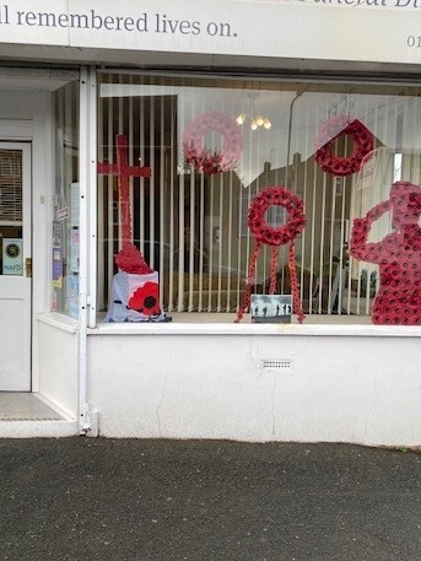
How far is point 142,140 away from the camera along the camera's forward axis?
15.1 ft

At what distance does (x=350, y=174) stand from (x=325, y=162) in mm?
224

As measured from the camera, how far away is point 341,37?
142 inches

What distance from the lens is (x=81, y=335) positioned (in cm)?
409

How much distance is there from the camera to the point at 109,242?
454cm

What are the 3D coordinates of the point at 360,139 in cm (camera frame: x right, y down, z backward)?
(120, -113, -456)

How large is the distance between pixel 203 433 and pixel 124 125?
2.40 meters

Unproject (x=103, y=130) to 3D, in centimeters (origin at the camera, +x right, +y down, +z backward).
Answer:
(-79, -111, -431)

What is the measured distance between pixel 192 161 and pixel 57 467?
8.41ft

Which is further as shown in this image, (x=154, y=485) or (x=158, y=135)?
(x=158, y=135)

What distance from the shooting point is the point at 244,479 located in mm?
3573

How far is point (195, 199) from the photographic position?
4.85m

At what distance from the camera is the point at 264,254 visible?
4.72 metres

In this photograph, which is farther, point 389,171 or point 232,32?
point 389,171

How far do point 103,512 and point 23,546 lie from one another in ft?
1.53

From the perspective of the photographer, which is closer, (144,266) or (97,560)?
(97,560)

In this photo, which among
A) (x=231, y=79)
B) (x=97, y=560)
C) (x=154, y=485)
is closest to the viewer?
(x=97, y=560)

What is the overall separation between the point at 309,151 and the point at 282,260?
36.1 inches

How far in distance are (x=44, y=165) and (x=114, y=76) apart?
3.18 ft

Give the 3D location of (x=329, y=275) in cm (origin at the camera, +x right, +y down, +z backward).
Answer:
(101, -4, -484)

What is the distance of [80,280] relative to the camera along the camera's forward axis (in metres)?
4.15

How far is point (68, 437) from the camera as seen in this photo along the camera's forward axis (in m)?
4.15

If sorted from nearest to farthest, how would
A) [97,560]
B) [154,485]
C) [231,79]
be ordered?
[97,560]
[154,485]
[231,79]
